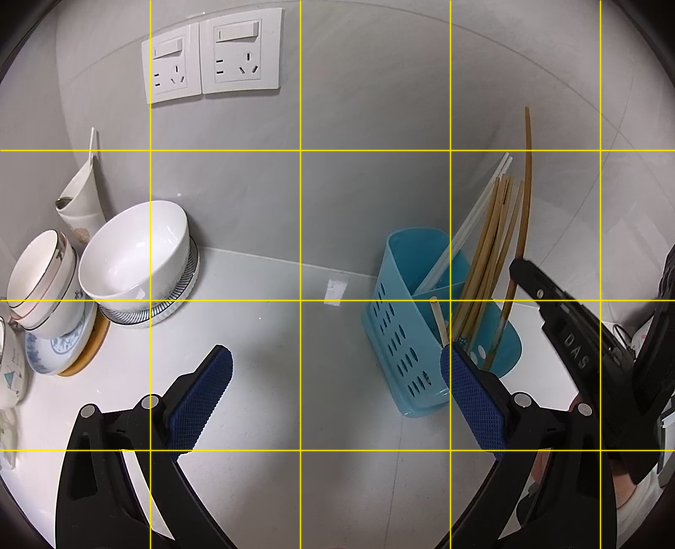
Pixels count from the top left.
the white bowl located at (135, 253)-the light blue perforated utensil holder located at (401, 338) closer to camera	The light blue perforated utensil holder.
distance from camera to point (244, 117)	21 cm.
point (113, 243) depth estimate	28 cm.
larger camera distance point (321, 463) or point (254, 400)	Point (254, 400).
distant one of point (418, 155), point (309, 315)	Point (309, 315).
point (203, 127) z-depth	22 cm.
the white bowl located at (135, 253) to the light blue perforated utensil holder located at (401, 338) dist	38 cm.
